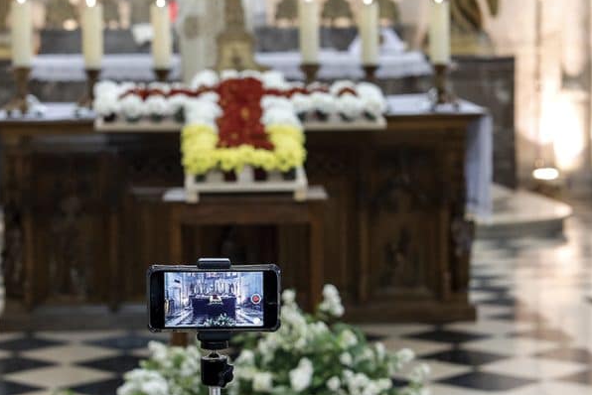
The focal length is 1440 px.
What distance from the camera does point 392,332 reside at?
22.1 feet

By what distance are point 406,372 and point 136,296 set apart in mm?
1628

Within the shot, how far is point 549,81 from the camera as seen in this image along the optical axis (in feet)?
46.9

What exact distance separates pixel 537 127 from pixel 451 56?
151 centimetres

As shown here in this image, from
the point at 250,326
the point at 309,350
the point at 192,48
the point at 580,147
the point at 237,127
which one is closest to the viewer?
the point at 250,326

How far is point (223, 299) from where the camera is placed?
8.01 ft

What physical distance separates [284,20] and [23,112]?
20.2ft

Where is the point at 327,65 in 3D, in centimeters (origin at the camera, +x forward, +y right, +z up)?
(1011, 22, 92)

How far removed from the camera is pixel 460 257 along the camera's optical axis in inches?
272

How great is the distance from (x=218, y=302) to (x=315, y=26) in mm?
4707

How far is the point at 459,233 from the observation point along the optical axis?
6.86 metres

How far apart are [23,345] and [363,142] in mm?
1834

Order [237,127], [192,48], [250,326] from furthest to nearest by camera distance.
[192,48] > [237,127] > [250,326]

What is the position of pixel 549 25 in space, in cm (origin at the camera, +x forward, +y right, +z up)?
(1430, 251, 170)

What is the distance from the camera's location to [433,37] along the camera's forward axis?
22.3ft

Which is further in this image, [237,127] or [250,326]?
[237,127]

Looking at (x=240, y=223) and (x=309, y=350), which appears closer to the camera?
(x=309, y=350)

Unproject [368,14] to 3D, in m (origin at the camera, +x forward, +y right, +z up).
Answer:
(7.03, 0.35, 0.89)

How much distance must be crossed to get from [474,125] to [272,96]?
3.80 feet

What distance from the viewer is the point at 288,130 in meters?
5.95

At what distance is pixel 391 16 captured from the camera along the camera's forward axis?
12.8 meters

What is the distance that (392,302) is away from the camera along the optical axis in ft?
22.8

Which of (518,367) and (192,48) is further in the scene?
(192,48)
